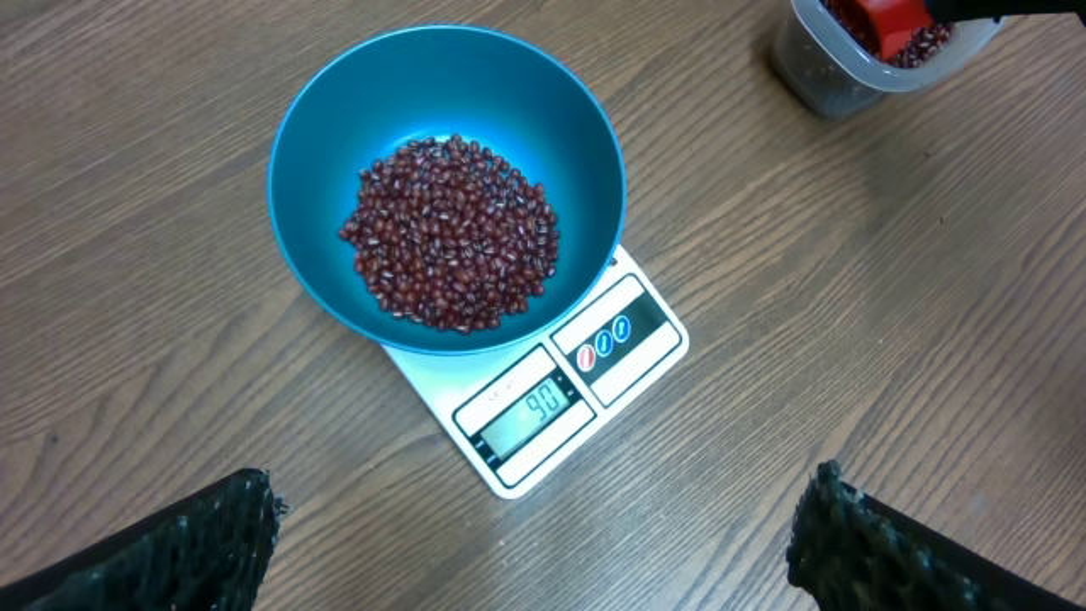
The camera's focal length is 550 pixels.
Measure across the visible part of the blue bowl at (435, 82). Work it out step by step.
True size: about 16.7 cm
Edges: (268, 190), (625, 190)
Size in pixels = 625 - 268 = 357 px
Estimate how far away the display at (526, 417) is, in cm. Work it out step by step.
True size: about 5.2 cm
Edges: (491, 446), (560, 389)
Size in pixels = sqrt((560 - 491)^2 + (446 - 389)^2) = 89 px
Depth = focal length * true size / size in pixels = 550 * 5.2 / 89 = 32.1 cm
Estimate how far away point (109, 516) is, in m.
0.299
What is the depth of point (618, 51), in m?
0.407
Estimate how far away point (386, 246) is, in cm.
30.1
